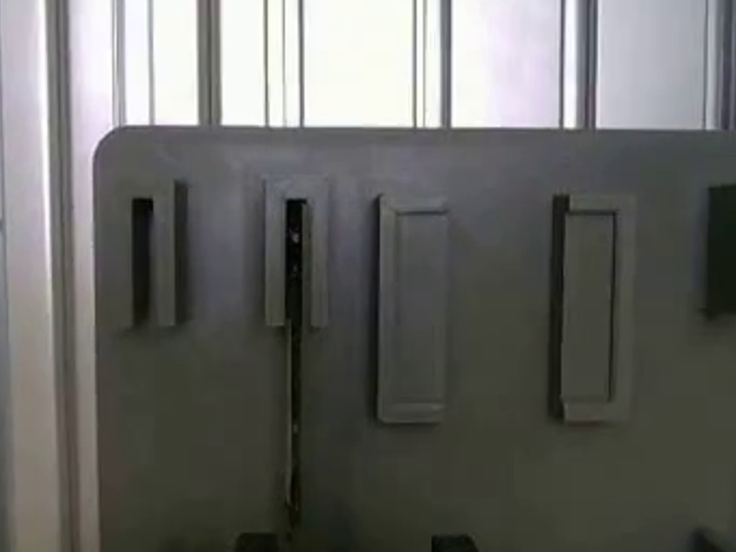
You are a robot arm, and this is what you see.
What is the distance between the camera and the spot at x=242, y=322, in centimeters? Approximately 22.0 cm.
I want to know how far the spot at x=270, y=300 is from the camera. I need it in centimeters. Close to 20.2 cm.
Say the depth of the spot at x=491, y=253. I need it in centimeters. Its depth is about 22.6 cm.
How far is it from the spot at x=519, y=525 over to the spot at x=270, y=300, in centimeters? Around 9.3 cm.
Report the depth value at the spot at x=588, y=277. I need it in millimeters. 222 mm, roughly.
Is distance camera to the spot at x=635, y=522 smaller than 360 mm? Yes.
